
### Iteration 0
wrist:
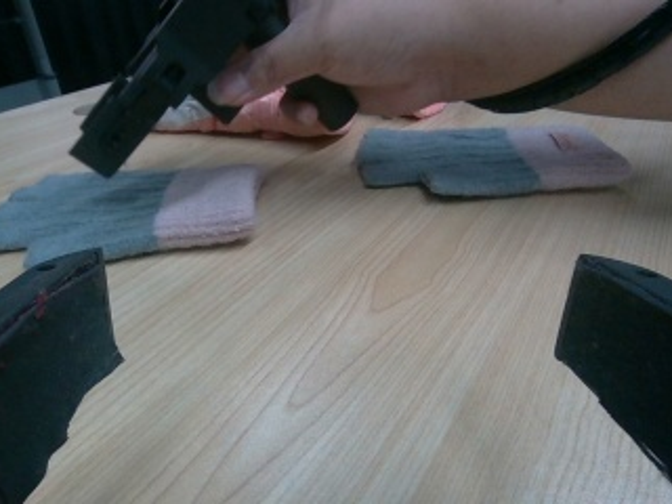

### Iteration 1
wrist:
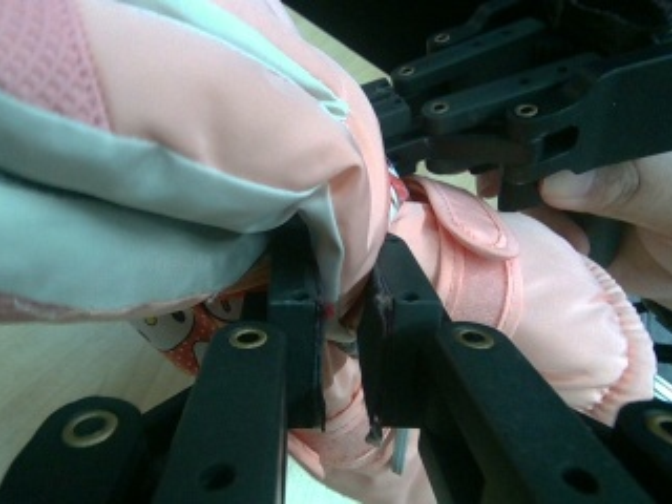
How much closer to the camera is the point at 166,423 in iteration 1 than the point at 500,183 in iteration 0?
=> 209 millimeters.
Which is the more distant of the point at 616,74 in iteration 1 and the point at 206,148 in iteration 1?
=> The point at 616,74 in iteration 1.
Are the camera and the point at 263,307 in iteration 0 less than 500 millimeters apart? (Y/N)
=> Y.
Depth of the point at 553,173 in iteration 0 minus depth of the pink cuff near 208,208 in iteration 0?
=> ~41 millimeters.
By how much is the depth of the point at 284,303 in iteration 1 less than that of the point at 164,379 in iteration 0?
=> 85 millimeters.
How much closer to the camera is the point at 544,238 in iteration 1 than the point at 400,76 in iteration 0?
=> 84 millimeters.
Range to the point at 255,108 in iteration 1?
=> ~72 millimeters.
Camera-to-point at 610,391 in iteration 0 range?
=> ~84 millimeters.
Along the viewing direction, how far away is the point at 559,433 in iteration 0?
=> ~151 millimeters.
